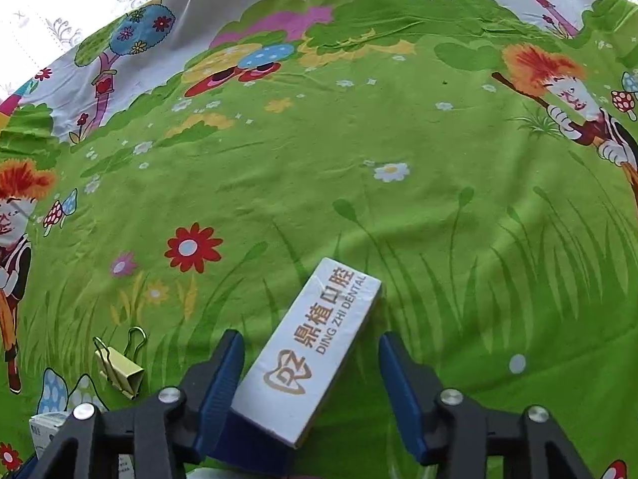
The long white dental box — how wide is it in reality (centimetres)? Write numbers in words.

Three centimetres

